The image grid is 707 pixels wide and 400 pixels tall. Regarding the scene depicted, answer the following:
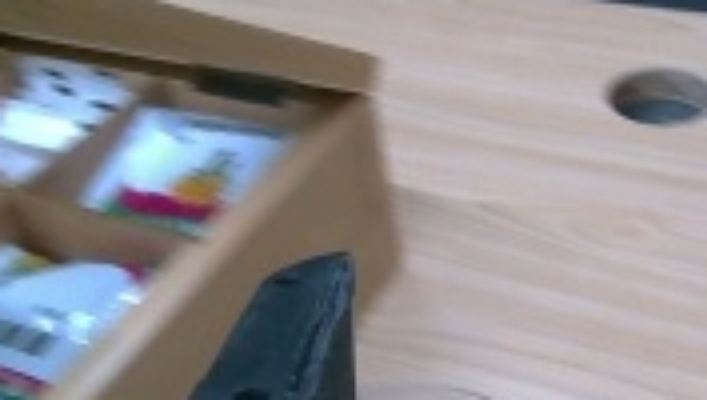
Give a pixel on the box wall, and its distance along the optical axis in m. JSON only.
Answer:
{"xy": [221, 274], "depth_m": 0.232}

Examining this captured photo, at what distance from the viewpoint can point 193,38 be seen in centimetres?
21.4

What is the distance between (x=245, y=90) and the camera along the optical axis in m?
0.302

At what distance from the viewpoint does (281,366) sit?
7.7cm

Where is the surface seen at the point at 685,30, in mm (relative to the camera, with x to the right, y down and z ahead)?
(171, -87, 434)

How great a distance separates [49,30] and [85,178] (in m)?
0.114

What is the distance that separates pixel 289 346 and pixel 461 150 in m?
0.306

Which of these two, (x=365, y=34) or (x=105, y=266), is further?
(x=365, y=34)

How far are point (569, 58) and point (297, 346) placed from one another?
14.77 inches

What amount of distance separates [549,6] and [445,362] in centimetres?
25.9

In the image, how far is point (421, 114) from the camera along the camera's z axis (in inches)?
16.08

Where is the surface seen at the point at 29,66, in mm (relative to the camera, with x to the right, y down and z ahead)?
(-119, -49, 345)

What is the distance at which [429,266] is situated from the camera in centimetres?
32.4

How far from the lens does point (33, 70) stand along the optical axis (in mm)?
344

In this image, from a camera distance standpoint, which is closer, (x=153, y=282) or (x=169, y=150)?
(x=153, y=282)

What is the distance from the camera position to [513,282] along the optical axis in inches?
12.22

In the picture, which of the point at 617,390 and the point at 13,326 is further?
the point at 617,390

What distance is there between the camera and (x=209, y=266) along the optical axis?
229mm
